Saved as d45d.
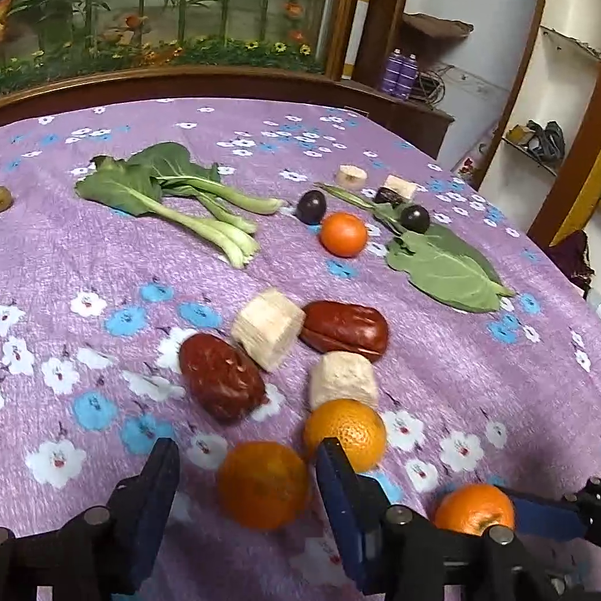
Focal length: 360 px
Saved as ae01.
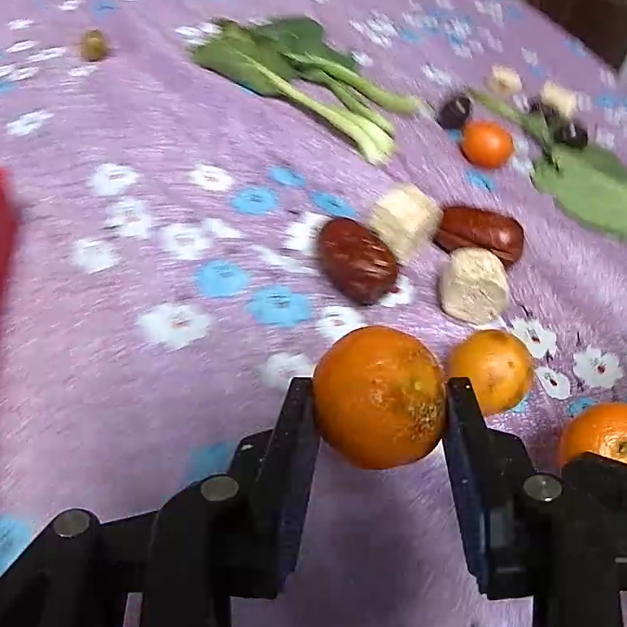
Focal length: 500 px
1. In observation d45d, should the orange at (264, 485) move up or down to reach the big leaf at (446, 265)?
Up
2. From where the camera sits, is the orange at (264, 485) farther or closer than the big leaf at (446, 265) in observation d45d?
Closer
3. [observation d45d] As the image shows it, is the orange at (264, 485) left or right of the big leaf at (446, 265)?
Left
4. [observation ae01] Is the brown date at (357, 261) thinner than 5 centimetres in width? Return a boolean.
True
